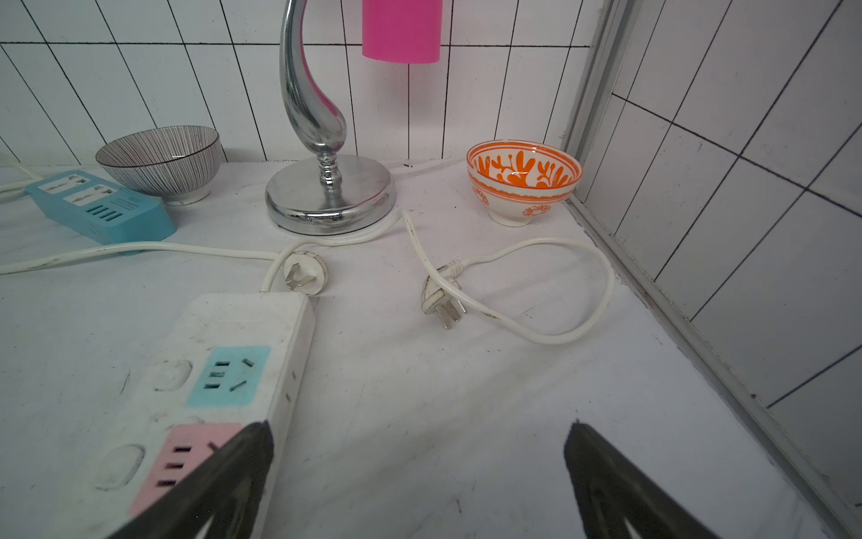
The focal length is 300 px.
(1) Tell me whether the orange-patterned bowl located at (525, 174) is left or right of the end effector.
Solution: right
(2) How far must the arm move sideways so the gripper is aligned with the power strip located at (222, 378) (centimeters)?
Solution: left 11.1 cm
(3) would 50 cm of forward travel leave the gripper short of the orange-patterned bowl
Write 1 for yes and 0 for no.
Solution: 0
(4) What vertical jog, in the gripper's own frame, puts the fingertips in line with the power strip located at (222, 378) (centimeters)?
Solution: down 3.9 cm
